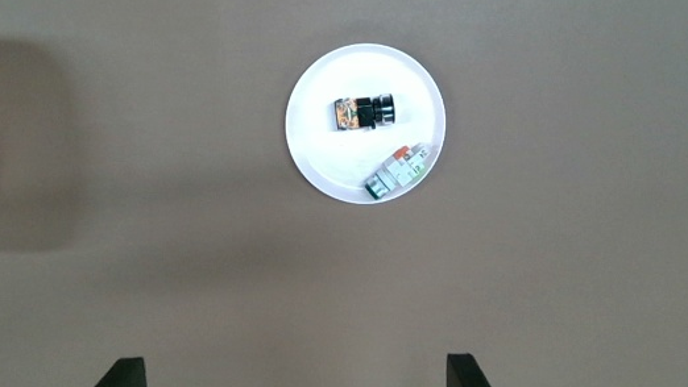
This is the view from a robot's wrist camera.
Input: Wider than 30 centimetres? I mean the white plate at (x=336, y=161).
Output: nope
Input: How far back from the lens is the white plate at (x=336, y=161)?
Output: approximately 61.0 centimetres
